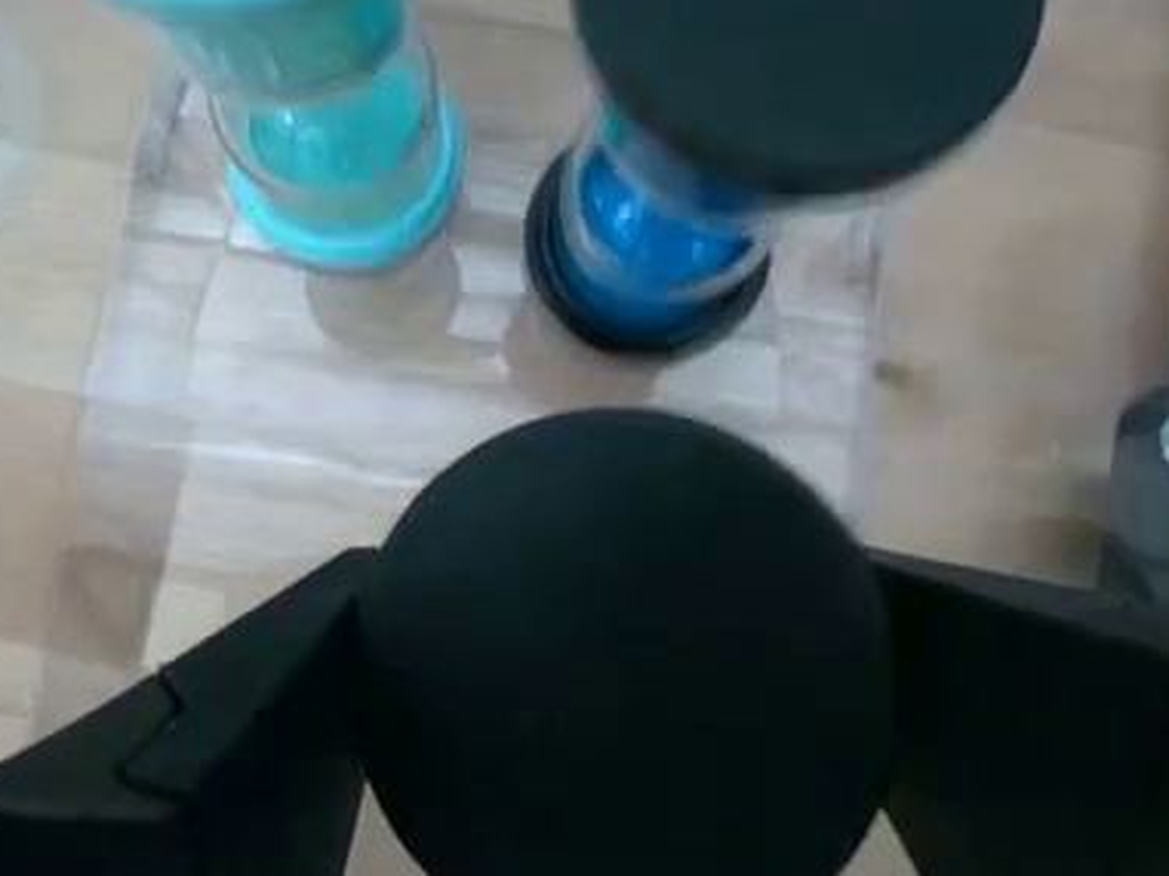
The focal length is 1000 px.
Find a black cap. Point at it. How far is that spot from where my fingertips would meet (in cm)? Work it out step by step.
Where the fingertips would meet: at (612, 592), depth ≈ 10.9 cm
Black cap: at (810, 7), depth ≈ 9.4 cm
Ahead = object depth - fingertip depth = 9.4 - 10.9 = -1.5 cm
Right of the fingertips ≈ 1.7 cm
Down from the fingertips ≈ -5.8 cm
Straight-line distance = sqrt(ahead^2 + right^2 + down^2) = sqrt((-1.5)^2 + 1.7^2 + (-5.8)^2) = 6.2 cm
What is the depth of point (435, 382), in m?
0.193
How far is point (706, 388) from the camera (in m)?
0.195
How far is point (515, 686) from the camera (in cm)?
8.0
